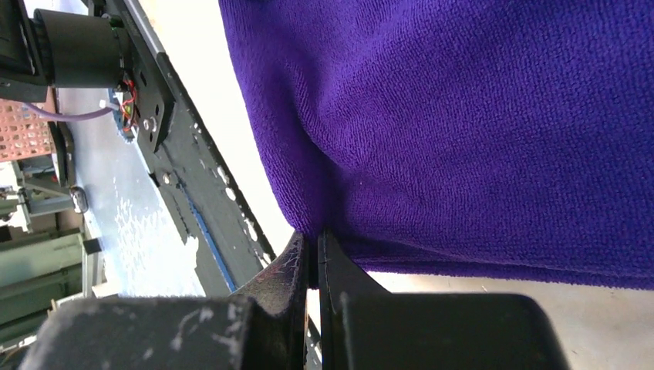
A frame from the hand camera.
Of point (x=102, y=243) and point (x=156, y=117), the more distant from the viewpoint is point (x=102, y=243).
Of point (x=433, y=188) and point (x=79, y=155), the camera is closer to point (x=433, y=188).
The camera is separated from point (x=244, y=169) by 22.1 centimeters.
The towel at (x=463, y=123) appears at a camera distance of 10.0 centimeters.
As the crow flies, point (x=244, y=169) to the towel at (x=463, y=123) is 15.4 centimeters.
The depth of point (x=210, y=60) is 22.5 centimeters.
The direct distance between point (x=102, y=243) and point (x=210, y=60) works out to 54.9 centimeters.
Point (x=57, y=51) appears at a camera distance of 26.5 centimeters.
